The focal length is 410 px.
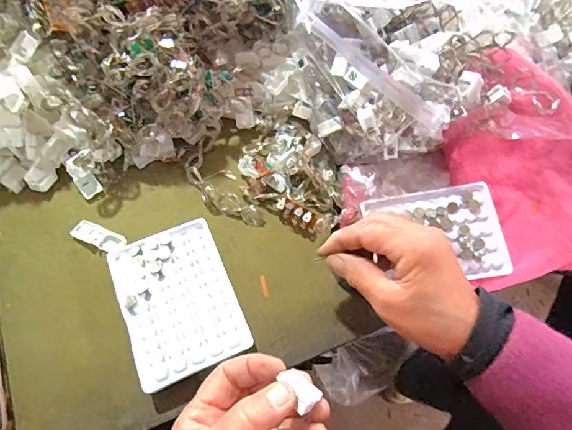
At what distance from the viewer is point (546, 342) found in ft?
0.914

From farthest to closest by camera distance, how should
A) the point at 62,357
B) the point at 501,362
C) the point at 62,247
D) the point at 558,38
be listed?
the point at 558,38 > the point at 62,247 > the point at 62,357 > the point at 501,362

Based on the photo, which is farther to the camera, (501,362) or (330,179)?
(330,179)

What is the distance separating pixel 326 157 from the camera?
1.468 feet

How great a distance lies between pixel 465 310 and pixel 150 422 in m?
0.260

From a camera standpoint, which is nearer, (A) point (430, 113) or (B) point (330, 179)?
(A) point (430, 113)

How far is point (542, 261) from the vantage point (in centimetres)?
41.0

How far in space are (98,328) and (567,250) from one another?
0.463 metres

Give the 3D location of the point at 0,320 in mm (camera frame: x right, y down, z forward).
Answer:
(-254, 94, 365)

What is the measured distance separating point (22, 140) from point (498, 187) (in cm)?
48.8

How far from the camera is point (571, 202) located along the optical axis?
43.0 centimetres

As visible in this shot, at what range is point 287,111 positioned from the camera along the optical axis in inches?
17.96

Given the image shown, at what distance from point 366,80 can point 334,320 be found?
22.9cm

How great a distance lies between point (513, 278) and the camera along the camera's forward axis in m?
0.399

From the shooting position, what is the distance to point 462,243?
0.399 m

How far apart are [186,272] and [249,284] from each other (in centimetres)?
6.0

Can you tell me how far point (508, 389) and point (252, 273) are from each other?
22.4 cm

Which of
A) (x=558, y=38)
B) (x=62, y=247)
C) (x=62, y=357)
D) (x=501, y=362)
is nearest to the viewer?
(x=501, y=362)

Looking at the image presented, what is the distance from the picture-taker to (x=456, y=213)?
410mm

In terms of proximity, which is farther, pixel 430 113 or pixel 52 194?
pixel 52 194

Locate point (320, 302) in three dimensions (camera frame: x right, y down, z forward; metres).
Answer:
(0.032, 0.083, 0.384)

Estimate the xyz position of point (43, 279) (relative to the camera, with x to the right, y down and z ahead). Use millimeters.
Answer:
(-230, 61, 388)

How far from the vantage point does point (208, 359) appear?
34.2 cm
